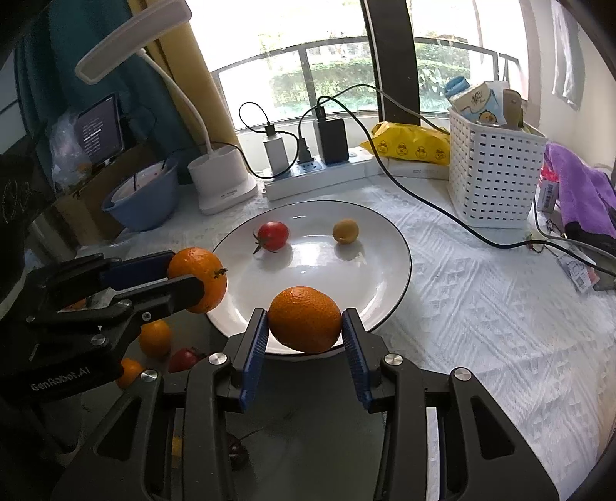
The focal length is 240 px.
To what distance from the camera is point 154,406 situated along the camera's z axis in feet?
0.163

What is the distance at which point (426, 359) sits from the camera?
0.445ft

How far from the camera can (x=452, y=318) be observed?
0.497 ft

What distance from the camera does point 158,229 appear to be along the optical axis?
34.9 cm

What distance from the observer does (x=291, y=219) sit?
255 mm

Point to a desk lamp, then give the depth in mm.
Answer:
[216,181], 357 mm

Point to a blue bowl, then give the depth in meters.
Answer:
[143,204], 0.304 meters

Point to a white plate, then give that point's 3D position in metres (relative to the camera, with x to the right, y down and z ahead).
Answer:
[385,247], at (0.071, -0.004, 0.199)

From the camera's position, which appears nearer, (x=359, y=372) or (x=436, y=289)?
(x=359, y=372)

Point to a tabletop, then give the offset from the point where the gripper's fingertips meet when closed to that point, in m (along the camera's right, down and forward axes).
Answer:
[481,308], offset (0.142, 0.009, 0.018)

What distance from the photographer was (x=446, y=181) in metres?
0.285

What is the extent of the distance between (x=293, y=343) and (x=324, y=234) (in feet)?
0.498

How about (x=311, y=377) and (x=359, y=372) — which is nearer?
(x=359, y=372)

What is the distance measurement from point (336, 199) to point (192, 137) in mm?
300

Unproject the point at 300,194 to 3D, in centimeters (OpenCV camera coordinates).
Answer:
(-0.6, -8.4, 33.5)

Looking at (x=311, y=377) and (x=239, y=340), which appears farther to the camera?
(x=311, y=377)

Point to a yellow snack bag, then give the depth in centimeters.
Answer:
(412, 148), 28.4 centimeters

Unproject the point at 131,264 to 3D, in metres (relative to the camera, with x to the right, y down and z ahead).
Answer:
(-0.114, 0.008, 0.127)

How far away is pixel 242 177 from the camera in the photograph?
379mm

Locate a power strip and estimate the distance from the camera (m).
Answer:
(320,174), 0.323 m

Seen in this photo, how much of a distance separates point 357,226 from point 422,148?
6.84 inches

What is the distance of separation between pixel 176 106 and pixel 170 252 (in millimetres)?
340

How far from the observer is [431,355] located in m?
0.137
